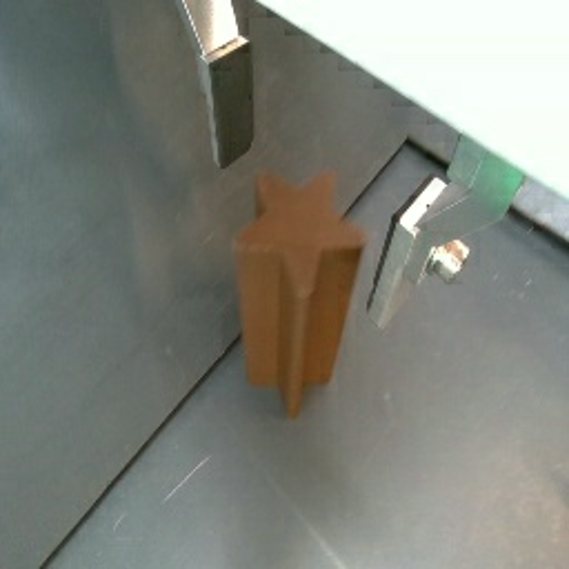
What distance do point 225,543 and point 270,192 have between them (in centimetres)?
13.7

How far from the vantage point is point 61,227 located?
16.8 centimetres

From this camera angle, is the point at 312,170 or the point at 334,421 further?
the point at 312,170

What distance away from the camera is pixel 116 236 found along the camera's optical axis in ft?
0.60

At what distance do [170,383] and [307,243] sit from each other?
0.11 meters

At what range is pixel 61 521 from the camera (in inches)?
6.78

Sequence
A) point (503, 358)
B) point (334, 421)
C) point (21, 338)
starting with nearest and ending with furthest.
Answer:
point (21, 338)
point (334, 421)
point (503, 358)

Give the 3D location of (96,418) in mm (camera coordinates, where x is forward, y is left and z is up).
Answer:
(180, 94, -52)

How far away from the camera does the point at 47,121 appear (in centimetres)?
16.4

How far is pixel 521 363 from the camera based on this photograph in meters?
0.23

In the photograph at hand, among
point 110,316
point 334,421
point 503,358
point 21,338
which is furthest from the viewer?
point 503,358

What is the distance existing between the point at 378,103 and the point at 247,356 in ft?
0.68

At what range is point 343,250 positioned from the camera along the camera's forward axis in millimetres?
141

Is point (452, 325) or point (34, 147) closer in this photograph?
point (34, 147)

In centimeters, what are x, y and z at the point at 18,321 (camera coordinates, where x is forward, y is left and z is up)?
(16.0, 12.0, -1.2)

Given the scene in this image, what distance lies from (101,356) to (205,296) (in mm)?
62

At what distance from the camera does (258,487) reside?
0.19 metres

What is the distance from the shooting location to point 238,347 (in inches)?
9.08

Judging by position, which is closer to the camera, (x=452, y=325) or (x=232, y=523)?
(x=232, y=523)

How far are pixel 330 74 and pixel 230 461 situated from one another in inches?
8.58

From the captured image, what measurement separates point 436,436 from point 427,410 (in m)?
0.01

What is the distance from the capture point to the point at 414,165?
317 millimetres

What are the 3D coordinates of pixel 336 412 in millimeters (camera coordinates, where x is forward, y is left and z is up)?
(213, -36, -58)
